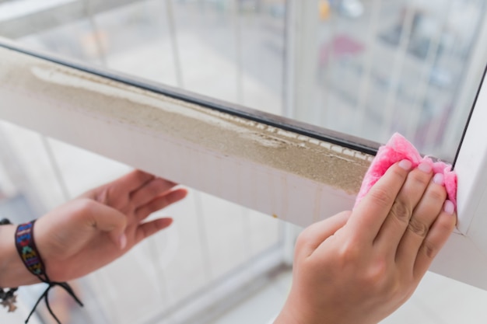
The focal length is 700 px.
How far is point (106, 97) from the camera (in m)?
0.78
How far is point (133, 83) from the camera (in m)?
0.78
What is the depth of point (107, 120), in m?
0.78
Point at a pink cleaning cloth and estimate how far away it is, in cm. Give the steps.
Position in the image: (401, 154)
Opposite edges: (372, 162), (456, 174)
Size in pixels = √((456 − 372)² + (174 − 162)²) = 85 px
Actual size ≈ 7.5 cm
Distance from the camera = focal length × actual size ÷ size in pixels = 700 × 7.5 ÷ 85 = 61.8 cm
